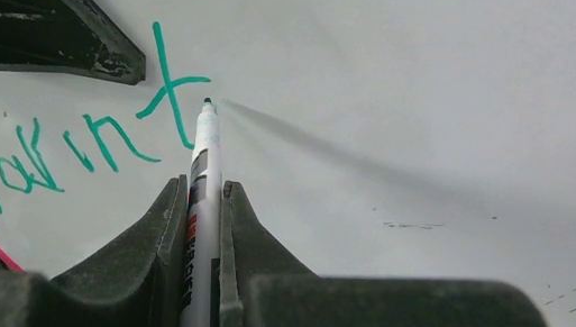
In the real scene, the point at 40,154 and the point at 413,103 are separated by 17 centimeters, point to point.
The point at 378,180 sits 22 centimeters from the camera.
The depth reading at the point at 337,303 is 4 centimeters.
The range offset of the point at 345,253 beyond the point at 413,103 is 6 centimeters.
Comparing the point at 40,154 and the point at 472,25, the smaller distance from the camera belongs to the point at 472,25.
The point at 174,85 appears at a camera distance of 19 centimeters.
